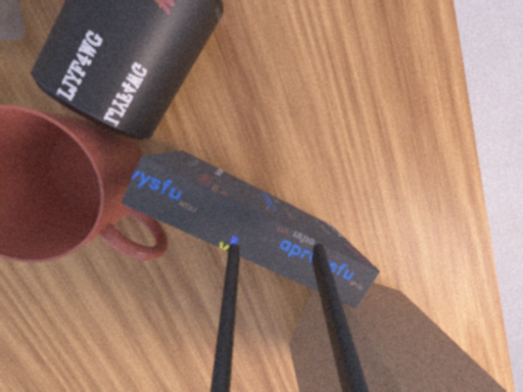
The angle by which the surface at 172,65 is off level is 64 degrees.
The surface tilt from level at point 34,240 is 89 degrees.
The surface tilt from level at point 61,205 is 84 degrees.
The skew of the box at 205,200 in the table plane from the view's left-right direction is 28 degrees.
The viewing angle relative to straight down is 13 degrees.
